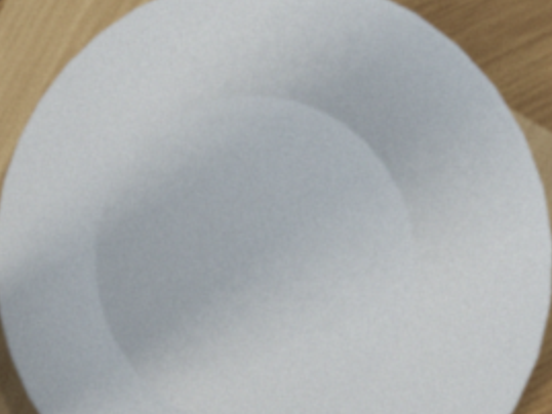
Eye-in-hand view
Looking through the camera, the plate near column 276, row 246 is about 25 cm away.
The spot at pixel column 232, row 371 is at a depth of 25 cm.
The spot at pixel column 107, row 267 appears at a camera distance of 27 cm.
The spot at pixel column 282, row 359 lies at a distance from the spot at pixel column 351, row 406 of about 4 cm.
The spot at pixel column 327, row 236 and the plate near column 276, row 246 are 2 cm apart.
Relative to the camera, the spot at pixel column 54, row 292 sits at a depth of 27 cm.
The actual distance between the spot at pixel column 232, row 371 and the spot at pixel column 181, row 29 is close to 16 cm.
